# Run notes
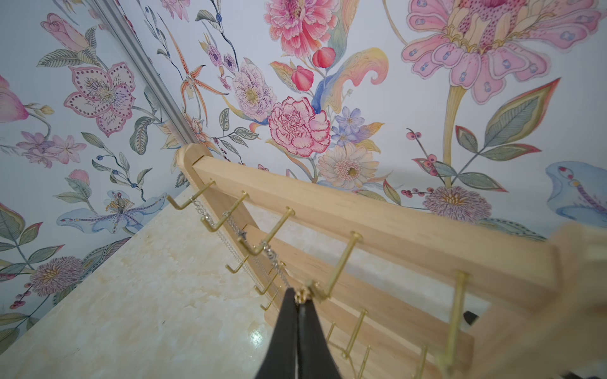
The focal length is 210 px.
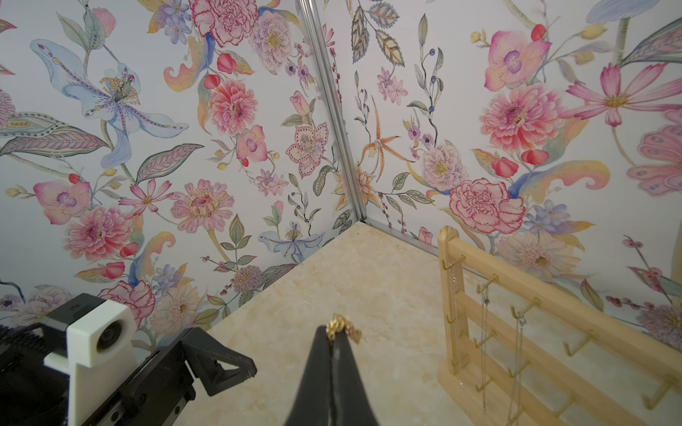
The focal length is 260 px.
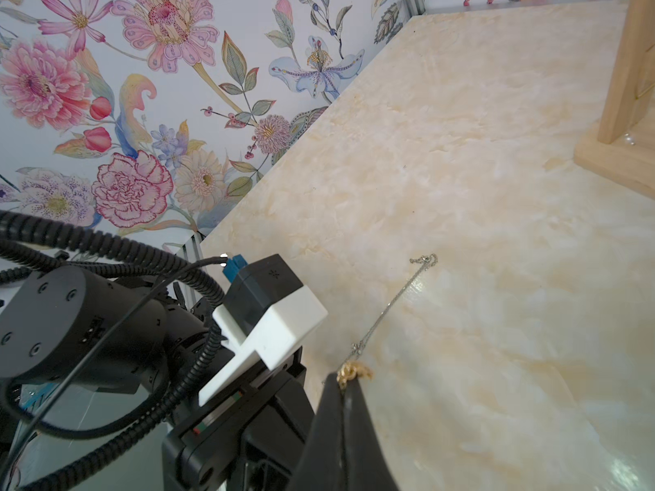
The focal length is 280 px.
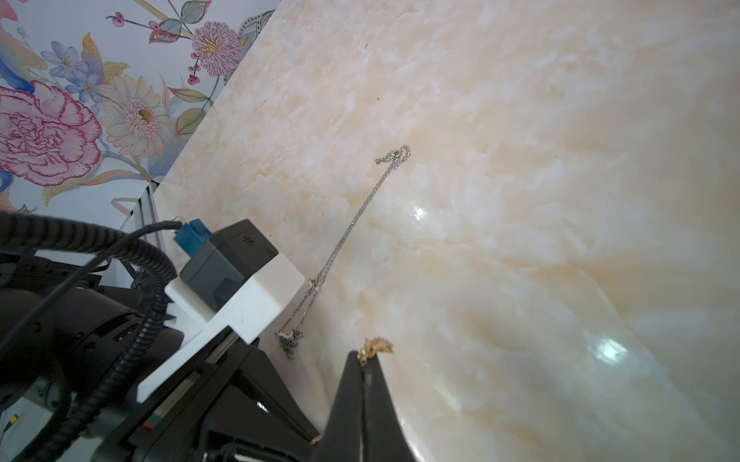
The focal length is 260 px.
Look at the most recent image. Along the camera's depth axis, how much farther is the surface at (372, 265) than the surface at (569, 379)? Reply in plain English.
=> Relative to the camera, the surface at (372, 265) is deeper than the surface at (569, 379) by 76 millimeters.
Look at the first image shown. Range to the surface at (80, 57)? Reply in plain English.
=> The camera is separated from the surface at (80, 57) by 495 millimeters.
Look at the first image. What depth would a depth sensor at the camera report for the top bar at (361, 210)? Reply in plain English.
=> The top bar at (361, 210) sits 93 millimeters from the camera.
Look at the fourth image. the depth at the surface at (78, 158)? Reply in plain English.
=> In camera coordinates, the surface at (78, 158) has a depth of 458 millimeters.
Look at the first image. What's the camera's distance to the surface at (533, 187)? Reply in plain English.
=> The distance from the camera to the surface at (533, 187) is 278 millimeters.
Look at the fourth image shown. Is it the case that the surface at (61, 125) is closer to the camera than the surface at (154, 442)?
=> no
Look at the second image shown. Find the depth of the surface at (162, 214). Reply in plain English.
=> The picture puts the surface at (162, 214) at a depth of 615 millimeters.
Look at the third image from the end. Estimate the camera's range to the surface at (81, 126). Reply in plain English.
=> The picture puts the surface at (81, 126) at a depth of 486 millimeters.
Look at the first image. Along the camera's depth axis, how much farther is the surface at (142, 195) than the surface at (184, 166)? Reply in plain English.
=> Along the depth axis, the surface at (142, 195) lies beyond the surface at (184, 166) by 477 millimeters.
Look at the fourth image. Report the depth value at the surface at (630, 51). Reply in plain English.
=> Relative to the camera, the surface at (630, 51) sits at a depth of 154 millimeters.
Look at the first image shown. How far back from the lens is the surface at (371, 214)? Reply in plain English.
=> The z-distance from the camera to the surface at (371, 214) is 90 millimeters.
